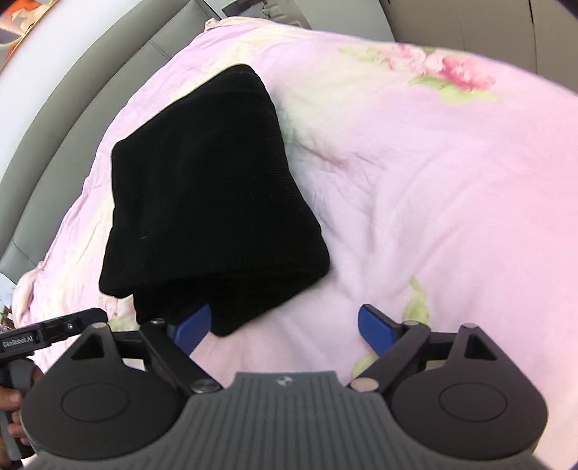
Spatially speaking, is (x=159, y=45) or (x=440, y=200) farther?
(x=159, y=45)

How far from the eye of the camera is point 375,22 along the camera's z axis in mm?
1060

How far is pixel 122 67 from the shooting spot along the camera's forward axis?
87.8 centimetres

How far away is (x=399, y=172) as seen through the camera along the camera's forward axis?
0.224 meters

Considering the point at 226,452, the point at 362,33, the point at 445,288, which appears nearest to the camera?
the point at 226,452

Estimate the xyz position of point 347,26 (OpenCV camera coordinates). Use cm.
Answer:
(31.7, -112.8, 101.2)

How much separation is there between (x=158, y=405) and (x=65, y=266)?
77.7cm

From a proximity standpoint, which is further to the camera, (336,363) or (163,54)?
(163,54)

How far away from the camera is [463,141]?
0.207 meters

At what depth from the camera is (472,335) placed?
76mm

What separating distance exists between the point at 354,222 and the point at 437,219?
0.233 feet

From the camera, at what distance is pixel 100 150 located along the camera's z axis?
2.337 ft

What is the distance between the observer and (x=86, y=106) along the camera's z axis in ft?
2.938

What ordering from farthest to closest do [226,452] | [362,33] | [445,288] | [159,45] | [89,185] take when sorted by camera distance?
1. [362,33]
2. [159,45]
3. [89,185]
4. [445,288]
5. [226,452]

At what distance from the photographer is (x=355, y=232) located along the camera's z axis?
22.1 cm

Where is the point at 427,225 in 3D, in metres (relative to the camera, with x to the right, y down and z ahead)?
(0.111, -0.017, 0.190)

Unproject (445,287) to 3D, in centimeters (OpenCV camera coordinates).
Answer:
(10.9, 2.8, 16.0)

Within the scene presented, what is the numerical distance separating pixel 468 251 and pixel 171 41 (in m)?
1.381

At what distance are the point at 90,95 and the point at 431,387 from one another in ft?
4.831

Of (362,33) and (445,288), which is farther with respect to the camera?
(362,33)

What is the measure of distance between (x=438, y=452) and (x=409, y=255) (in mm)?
170

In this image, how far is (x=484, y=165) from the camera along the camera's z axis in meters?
0.186

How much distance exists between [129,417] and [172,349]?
0.033 meters
